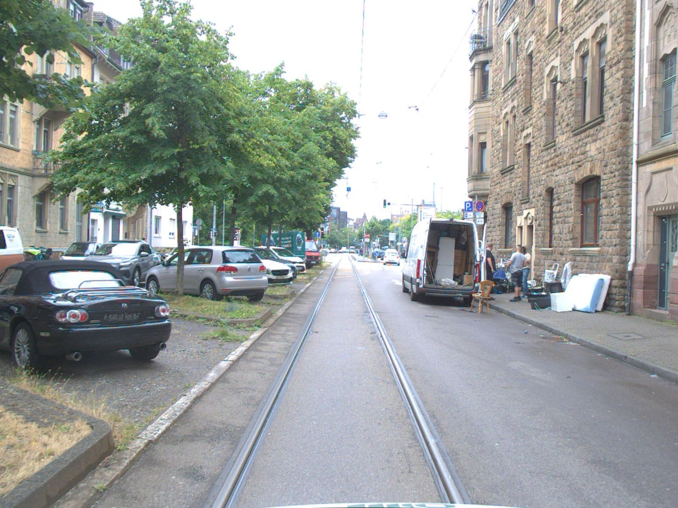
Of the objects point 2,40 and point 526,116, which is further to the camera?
point 526,116

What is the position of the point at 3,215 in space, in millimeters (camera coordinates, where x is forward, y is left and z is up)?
(30576, 14700, 1620)

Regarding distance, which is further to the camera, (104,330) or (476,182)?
(476,182)

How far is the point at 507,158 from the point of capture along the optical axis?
30.2m

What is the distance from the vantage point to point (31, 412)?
537 cm

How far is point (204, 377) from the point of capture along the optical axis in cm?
795

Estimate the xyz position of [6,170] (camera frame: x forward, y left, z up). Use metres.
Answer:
(30.45, 14.52, 3.46)

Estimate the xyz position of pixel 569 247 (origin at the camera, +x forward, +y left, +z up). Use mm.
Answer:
(20864, -7122, 206)

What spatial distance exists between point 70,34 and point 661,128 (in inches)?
560

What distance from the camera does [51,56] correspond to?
17.8 ft

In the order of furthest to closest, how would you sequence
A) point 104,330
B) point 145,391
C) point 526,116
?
point 526,116 → point 104,330 → point 145,391

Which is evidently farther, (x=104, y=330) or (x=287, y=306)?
(x=287, y=306)

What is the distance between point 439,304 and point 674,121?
28.8 ft

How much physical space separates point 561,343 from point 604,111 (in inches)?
317

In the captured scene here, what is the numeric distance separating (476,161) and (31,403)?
3072 centimetres

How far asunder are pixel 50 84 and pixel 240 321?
297 inches

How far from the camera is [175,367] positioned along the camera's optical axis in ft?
28.2

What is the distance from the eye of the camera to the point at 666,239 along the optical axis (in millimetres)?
15655

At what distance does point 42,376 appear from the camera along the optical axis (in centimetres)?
658

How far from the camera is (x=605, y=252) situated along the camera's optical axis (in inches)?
708

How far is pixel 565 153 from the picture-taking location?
2156 cm

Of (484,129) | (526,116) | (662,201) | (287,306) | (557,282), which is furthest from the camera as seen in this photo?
(484,129)

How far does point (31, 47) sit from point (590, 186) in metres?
18.2
